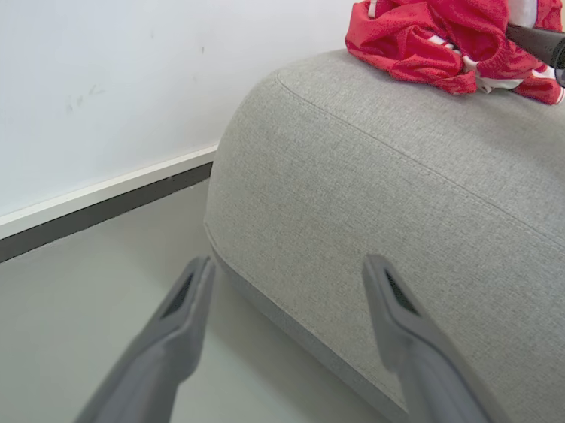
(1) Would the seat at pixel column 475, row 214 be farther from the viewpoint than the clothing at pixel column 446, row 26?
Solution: No.
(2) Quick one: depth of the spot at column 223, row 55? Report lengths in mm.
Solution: 628 millimeters.
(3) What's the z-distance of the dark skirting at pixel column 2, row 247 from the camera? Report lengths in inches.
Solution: 18.9 inches.
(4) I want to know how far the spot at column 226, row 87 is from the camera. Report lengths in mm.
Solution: 678 millimeters.
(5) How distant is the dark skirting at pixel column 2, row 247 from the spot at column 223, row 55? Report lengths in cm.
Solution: 44.0 centimeters.
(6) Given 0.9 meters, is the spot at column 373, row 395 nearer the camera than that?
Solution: Yes.
